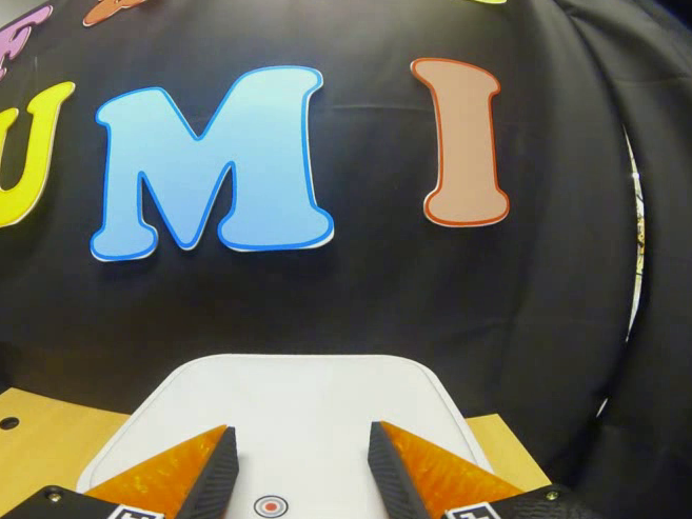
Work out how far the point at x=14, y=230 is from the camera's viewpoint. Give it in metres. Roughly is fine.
~0.40 metres
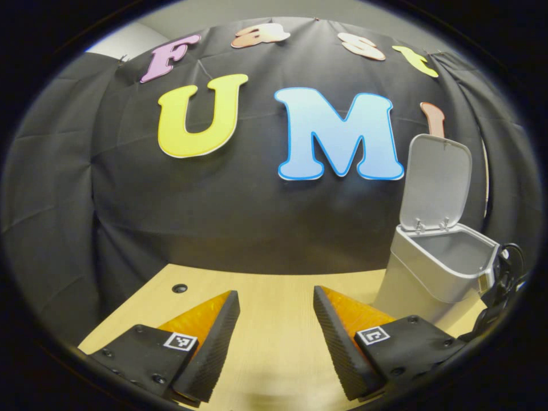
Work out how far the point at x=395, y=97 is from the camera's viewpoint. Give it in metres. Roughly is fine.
~0.46 metres
